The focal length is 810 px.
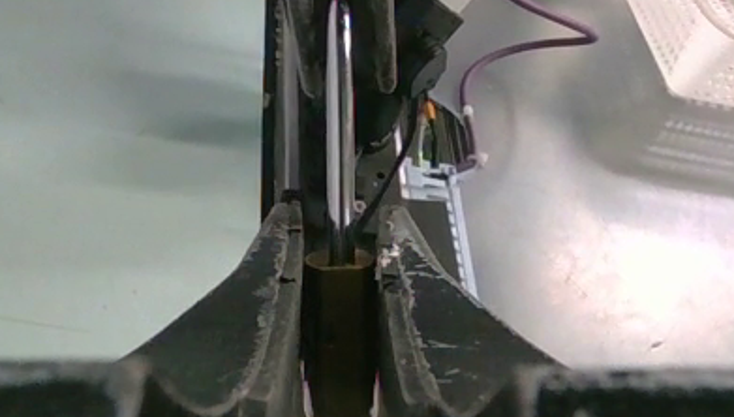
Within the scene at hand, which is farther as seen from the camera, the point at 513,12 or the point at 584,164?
the point at 513,12

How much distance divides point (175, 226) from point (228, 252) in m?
0.036

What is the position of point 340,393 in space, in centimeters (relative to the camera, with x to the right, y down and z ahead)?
(-0.4, 2.7, 12.2)

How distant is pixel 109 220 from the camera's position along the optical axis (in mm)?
488

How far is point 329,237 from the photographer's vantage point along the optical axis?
0.427ft

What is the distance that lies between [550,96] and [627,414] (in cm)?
68.5

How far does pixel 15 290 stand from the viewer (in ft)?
1.459

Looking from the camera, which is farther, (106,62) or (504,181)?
(504,181)

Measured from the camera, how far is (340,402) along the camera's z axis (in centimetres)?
12.2

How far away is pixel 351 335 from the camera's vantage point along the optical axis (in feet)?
0.403

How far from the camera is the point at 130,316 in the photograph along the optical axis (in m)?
0.458

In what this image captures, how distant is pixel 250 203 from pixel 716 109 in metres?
0.482

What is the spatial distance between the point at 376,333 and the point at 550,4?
0.718 meters

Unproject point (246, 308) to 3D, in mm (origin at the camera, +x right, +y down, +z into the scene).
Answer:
(-14, 11, 95)

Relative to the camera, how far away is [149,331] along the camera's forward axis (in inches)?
18.02

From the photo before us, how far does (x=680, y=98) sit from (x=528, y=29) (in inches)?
6.24

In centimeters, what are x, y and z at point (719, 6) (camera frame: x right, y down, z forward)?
(39.4, -22.5, 88.5)

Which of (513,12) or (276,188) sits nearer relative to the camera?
(276,188)

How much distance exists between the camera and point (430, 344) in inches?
3.30

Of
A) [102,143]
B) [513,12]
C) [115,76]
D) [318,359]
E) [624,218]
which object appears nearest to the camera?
[318,359]

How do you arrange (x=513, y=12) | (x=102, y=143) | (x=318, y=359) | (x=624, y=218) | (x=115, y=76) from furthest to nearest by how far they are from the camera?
(x=513, y=12)
(x=624, y=218)
(x=115, y=76)
(x=102, y=143)
(x=318, y=359)

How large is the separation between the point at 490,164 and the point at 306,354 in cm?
51.4

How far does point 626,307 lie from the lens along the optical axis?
0.581 meters
